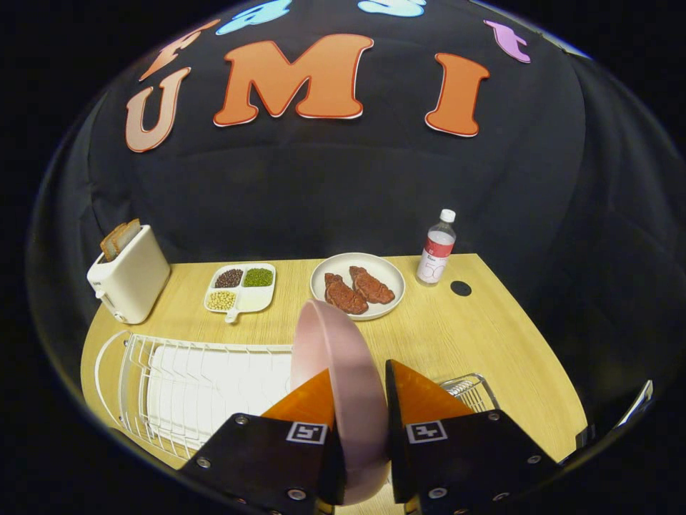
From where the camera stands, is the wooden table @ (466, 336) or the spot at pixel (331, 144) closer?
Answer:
Of the wooden table @ (466, 336) and the spot at pixel (331, 144), nearest the camera position is the wooden table @ (466, 336).
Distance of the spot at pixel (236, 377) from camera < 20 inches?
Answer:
yes
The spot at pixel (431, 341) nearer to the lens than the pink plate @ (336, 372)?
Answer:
no
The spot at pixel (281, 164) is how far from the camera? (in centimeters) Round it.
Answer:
The z-distance from the camera to the spot at pixel (281, 164) is 49 centimeters.
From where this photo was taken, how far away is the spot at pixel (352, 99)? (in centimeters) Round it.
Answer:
From the lens, the spot at pixel (352, 99) is about 40 centimeters away.
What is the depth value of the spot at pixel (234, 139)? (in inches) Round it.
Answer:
The estimated depth of the spot at pixel (234, 139) from the camera is 17 inches.
